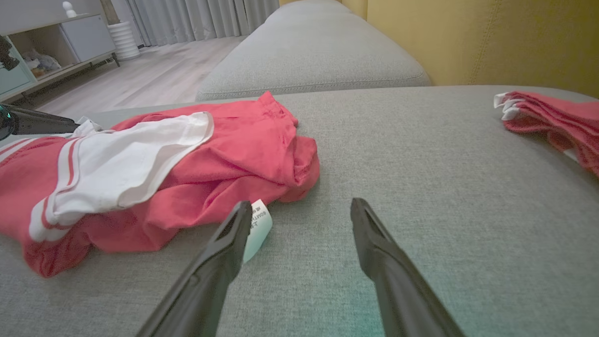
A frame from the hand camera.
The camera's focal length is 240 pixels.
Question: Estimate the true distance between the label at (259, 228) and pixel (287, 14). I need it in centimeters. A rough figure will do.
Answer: Looks like 155 centimeters.

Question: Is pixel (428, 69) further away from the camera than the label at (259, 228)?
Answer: Yes

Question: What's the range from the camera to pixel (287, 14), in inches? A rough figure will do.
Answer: Close to 56 inches.

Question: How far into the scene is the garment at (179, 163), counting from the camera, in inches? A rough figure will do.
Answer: Somewhere near 6 inches.

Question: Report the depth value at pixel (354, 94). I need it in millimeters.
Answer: 347 millimeters, roughly.

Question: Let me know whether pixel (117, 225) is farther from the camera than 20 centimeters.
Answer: No

